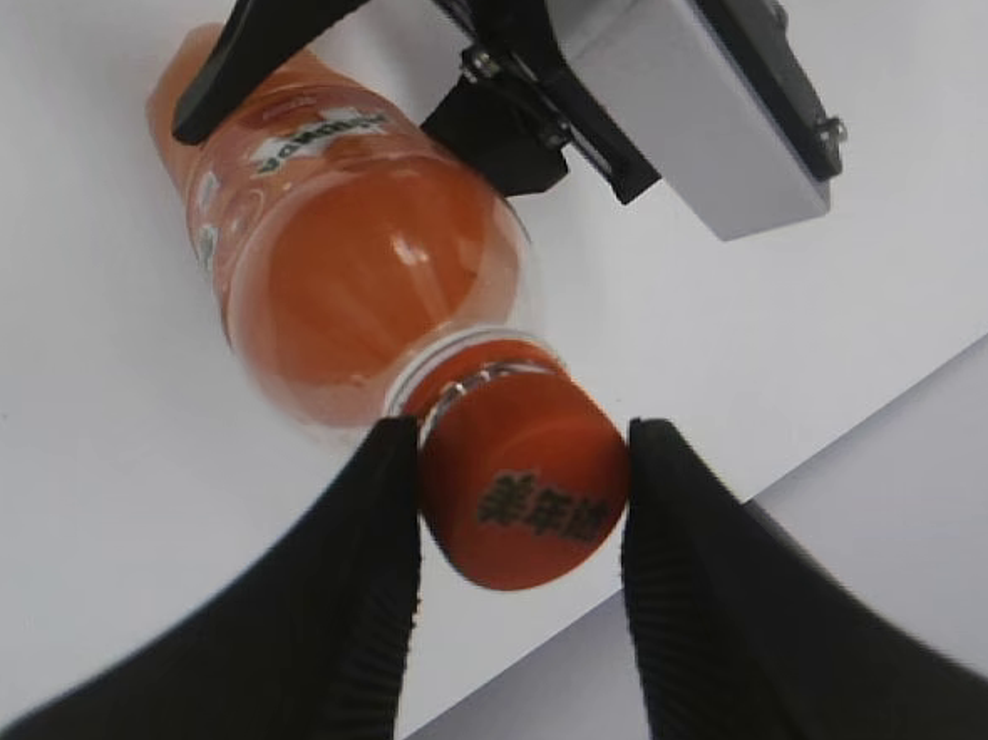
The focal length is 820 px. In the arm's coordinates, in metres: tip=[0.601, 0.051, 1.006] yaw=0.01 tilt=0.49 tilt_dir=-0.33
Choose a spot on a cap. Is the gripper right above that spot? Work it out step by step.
Cap: at (523, 486)
Going straight down, the gripper lands at: (526, 490)
Gap right in the image ≈ -0.006 m
Gap up in the image ≈ 0.012 m
Image right, in the arm's axes = (cos(yaw), sin(yaw)) = (cos(0.01), sin(0.01)) = (1.000, 0.010)
Image up, in the arm's axes = (-sin(yaw), cos(yaw)) = (-0.010, 1.000)
Move = gap right * image right + gap up * image up = -0.006 * (1.000, 0.010) + 0.012 * (-0.010, 1.000) = (-0.006, 0.012) m
Target = tip + move = (0.601, 0.051) + (-0.006, 0.012) = (0.595, 0.063) m
Distance to move = sqrt((-0.006)^2 + 0.012^2) = 0.013 m
Lined up (within 0.02 m)? 0.013 < 0.02, so yes
